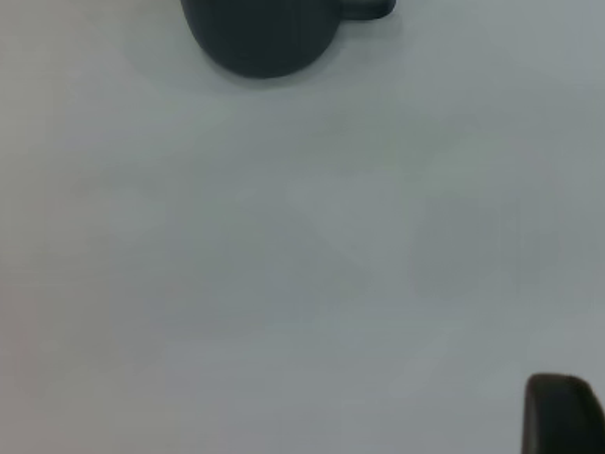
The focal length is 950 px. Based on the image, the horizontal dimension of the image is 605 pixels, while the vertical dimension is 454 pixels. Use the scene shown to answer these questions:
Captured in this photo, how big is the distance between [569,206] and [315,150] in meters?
0.15

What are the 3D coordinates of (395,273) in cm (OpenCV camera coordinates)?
(5.0, 2.5, 51.4)

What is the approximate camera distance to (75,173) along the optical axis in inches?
22.19

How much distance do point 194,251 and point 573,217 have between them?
0.21 metres

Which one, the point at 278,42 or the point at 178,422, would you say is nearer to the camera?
the point at 178,422

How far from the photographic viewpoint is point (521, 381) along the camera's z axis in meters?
0.48

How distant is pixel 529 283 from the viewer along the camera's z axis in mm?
503

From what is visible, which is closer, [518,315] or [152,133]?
[518,315]

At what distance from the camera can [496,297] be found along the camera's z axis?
502 mm

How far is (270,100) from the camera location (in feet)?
1.88

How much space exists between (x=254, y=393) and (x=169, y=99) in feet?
0.64

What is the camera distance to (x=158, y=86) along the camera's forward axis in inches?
23.07

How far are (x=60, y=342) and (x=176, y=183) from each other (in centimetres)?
10.9

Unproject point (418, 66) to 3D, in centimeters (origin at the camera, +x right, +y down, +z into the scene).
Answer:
(7.1, -9.9, 57.4)

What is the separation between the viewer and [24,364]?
1.682 feet

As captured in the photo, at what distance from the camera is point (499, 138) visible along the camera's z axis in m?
0.55

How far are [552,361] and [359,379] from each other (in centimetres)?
9.9

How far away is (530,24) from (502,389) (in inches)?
9.24

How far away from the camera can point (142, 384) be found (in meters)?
0.50

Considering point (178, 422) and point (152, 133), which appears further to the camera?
point (152, 133)

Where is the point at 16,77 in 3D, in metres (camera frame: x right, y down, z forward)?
(-0.177, -0.093, 0.600)
